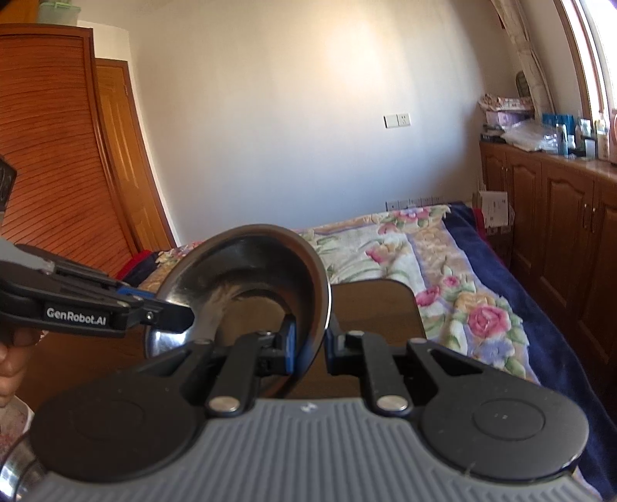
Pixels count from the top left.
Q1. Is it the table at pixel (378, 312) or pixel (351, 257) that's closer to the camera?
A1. the table at pixel (378, 312)

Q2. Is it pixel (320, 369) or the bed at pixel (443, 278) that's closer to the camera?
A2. pixel (320, 369)

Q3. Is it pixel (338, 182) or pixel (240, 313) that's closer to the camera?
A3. pixel (240, 313)

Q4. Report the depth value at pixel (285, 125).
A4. 72.8 inches

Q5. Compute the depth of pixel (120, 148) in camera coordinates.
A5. 68.9 inches

